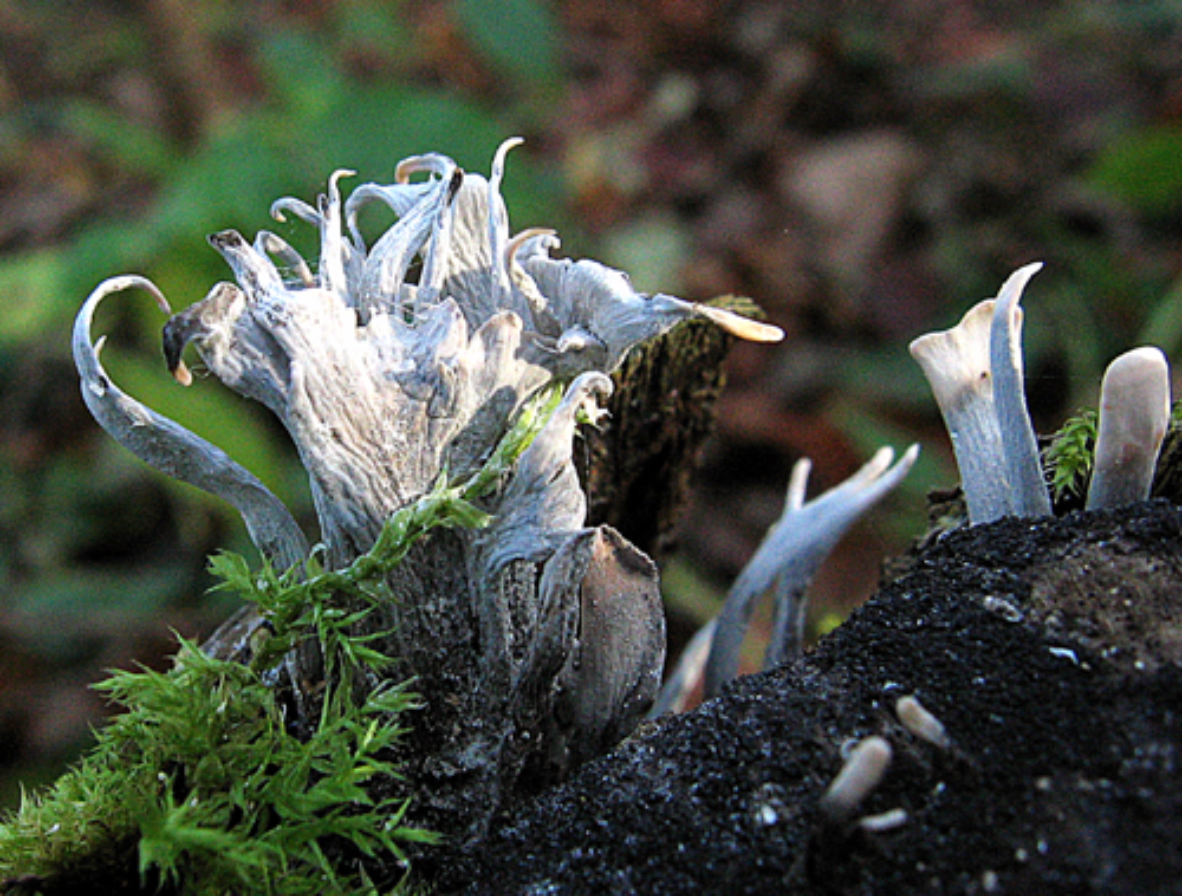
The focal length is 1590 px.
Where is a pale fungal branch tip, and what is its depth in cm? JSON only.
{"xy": [180, 440], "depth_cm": 11.7}
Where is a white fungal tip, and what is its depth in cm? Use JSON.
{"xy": [1131, 426], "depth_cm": 11.4}
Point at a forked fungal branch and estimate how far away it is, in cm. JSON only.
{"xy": [989, 405], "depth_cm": 12.6}
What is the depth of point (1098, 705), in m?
0.101
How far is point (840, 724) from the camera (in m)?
0.106
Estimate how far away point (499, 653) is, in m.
0.117
